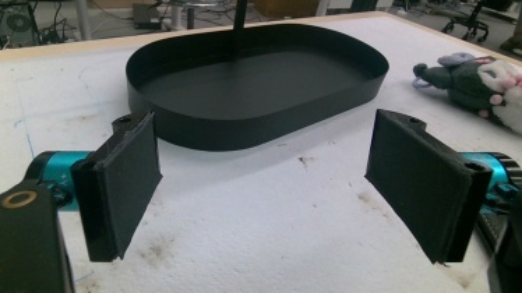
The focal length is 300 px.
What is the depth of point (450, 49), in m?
0.510
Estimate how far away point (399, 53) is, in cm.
46.1
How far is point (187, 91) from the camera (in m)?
0.295
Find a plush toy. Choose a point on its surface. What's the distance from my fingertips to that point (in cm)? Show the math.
Where the fingertips would meet: at (263, 145), depth ≈ 11.4 cm
Plush toy: at (486, 87), depth ≈ 31.0 cm
Forward = object depth − fingertip depth = 31.0 − 11.4 = 19.6 cm
Right of the fingertips ≈ 24.8 cm
Down from the fingertips ≈ -4.7 cm
Total distance = √(forward² + right² + down²) = √(19.6² + 24.8² + (-4.7)²) = 32.0 cm
